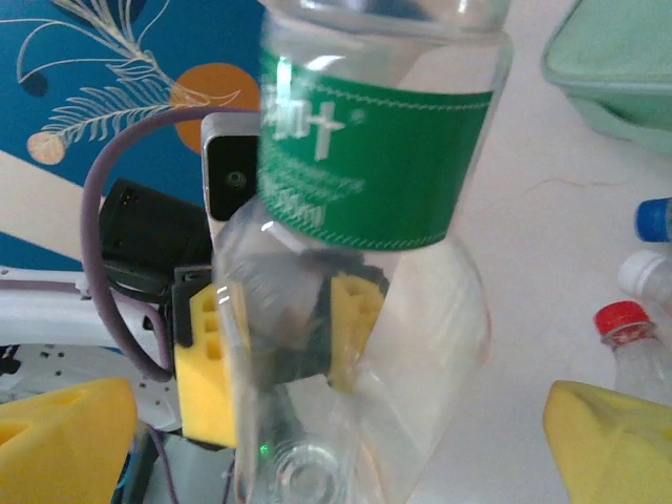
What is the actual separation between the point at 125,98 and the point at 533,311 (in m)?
0.659

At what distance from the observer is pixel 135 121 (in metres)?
0.670

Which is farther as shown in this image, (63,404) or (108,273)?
(108,273)

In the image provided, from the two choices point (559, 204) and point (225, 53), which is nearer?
point (559, 204)

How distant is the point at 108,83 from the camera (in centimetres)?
64.0

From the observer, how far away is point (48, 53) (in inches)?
23.70

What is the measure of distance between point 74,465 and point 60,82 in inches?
28.35

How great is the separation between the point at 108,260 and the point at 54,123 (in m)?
0.539

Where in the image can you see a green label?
(366, 179)

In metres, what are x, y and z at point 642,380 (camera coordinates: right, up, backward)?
(0.182, -0.076, -0.242)

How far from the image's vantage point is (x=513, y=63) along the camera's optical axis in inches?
20.42

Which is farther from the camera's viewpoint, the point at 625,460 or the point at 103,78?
the point at 103,78

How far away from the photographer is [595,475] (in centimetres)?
7.7

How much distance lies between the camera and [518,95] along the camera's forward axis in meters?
0.487

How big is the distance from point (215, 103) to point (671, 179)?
0.635 m

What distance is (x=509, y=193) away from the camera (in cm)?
43.4

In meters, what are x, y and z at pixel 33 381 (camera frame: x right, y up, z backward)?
(-0.284, -0.122, -0.385)

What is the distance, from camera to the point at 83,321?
0.315 meters
